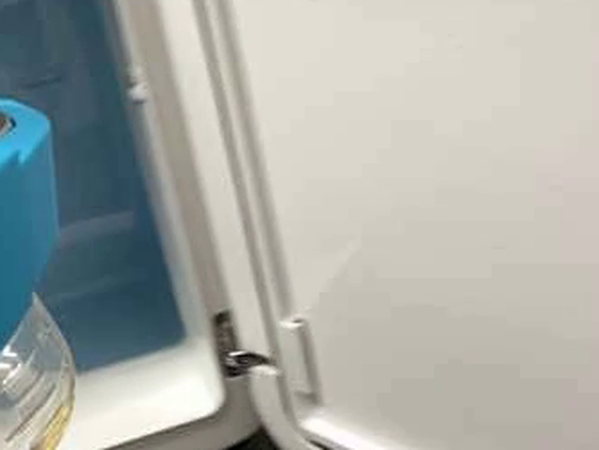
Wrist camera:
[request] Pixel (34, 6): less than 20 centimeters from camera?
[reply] No
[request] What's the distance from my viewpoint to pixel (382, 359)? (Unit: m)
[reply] 0.294 meters
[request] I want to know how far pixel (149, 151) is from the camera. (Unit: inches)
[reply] 14.6 inches
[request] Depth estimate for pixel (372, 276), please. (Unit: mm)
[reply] 282 millimeters
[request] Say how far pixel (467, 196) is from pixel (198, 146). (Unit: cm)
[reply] 13.1 centimeters
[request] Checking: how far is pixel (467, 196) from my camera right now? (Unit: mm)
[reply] 240 millimeters
